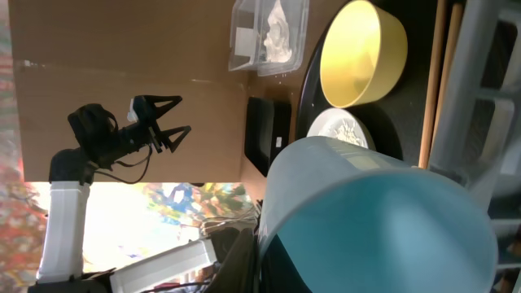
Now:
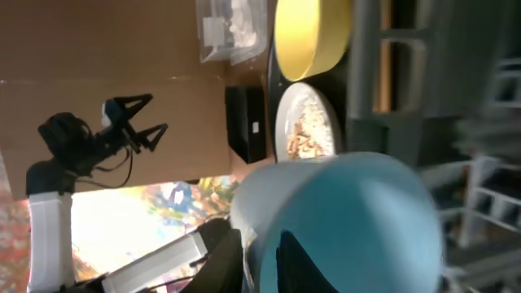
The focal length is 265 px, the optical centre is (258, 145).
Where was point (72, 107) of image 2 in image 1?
[97, 96]
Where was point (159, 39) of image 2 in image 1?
[190, 42]
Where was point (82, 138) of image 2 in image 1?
[108, 131]
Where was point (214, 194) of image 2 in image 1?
[214, 198]
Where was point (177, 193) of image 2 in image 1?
[177, 192]
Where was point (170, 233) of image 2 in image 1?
[167, 232]
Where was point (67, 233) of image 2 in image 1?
[83, 223]
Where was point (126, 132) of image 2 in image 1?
[152, 130]
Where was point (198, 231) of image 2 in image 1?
[210, 238]
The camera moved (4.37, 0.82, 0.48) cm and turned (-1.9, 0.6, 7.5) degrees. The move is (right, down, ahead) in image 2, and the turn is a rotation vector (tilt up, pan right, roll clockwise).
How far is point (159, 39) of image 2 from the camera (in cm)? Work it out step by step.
Same point in image 1: (190, 42)
Lens distortion: small
Without the rotation = (190, 42) rotated by (1.9, -0.6, -7.5) degrees = (172, 42)
Shift in x = 172 - 159 = 13 px
Pixels from centre = 172 - 258 = -86 px
Depth = (focal length * move right - pixels from centre * move ahead) / shift = (265 * 4.37 - (-86) * 0.48) / 13 = (1158.05 - (-41.28)) / 13 = 1199.33 / 13 = 92.3 cm
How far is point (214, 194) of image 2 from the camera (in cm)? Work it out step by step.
Same point in image 1: (214, 198)
Lens distortion: small
Without the rotation = (214, 198) rotated by (1.9, -0.6, -7.5) degrees = (218, 194)
Shift in x = 218 - 214 = 4 px, too small to triangulate
Depth by eye ~ 285.2 cm
